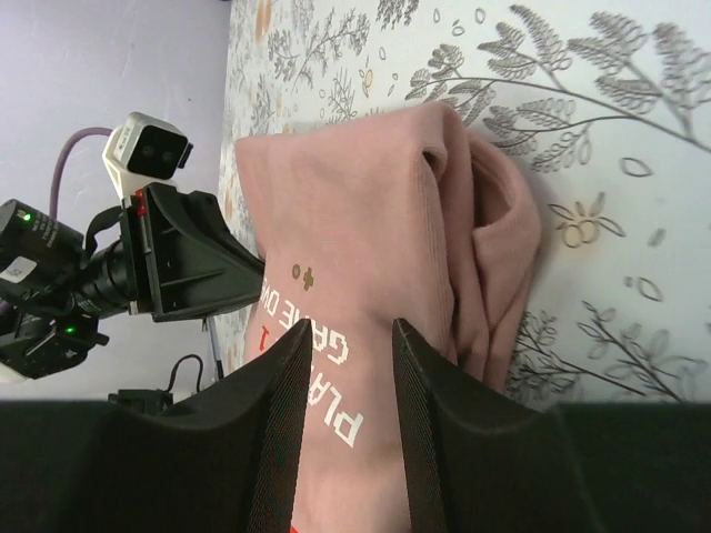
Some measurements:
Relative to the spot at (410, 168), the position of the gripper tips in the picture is lower.
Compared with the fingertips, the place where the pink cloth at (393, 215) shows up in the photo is higher.
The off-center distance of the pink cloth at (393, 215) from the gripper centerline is 12 millimetres right.
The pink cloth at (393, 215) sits 124 millimetres from the camera.
